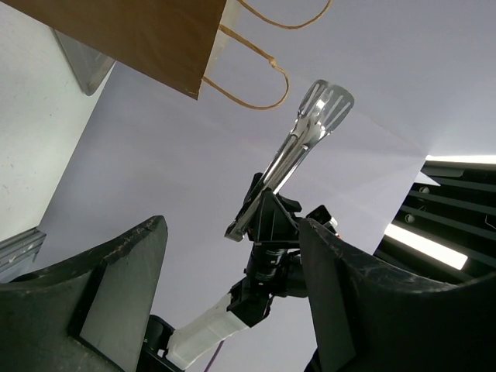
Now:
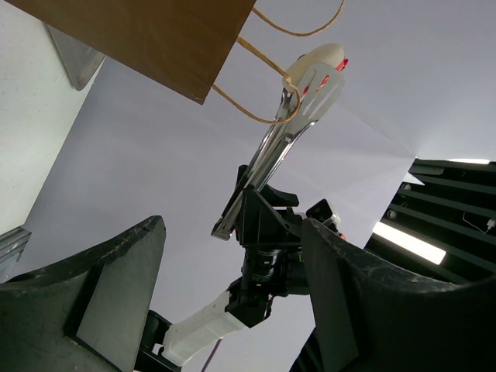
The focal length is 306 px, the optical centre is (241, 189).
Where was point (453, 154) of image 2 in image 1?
[466, 154]
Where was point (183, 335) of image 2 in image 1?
[187, 336]
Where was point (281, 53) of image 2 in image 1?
[286, 54]
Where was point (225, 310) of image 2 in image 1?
[227, 309]
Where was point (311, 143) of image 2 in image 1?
[319, 144]
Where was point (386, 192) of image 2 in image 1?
[399, 194]
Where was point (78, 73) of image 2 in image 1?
[88, 78]
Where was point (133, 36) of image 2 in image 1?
[126, 32]
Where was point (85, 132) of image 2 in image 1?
[96, 137]
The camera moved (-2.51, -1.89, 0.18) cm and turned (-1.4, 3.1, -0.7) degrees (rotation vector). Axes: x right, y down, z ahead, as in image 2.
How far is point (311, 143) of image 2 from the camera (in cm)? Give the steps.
Same point in image 1: (319, 144)
Lens distortion: small
With the camera's turn undone = (319, 144) rotated by (1.4, -3.1, 0.7) degrees = (302, 138)
Shift in x = 302 - 311 = -9 px, too small to triangulate
Depth ≈ 92.5 cm
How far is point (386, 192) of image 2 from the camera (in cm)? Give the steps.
Same point in image 1: (399, 194)
Lens distortion: small
With the camera's turn undone = (399, 194) rotated by (1.4, -3.1, 0.7) degrees = (379, 188)
Shift in x = 379 - 386 = -7 px, too small to triangulate
Depth ≈ 99.4 cm
